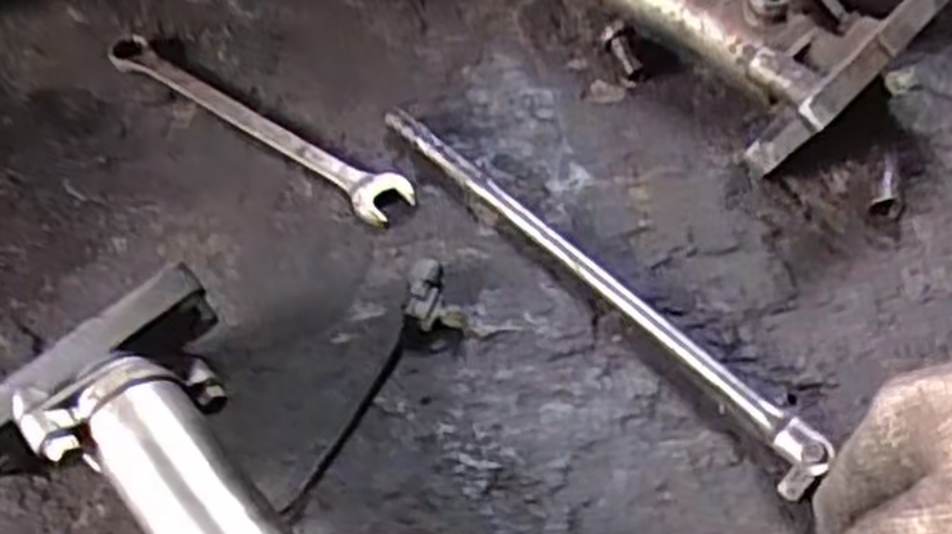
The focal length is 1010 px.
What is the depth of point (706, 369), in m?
0.574
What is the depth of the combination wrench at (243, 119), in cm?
66.6
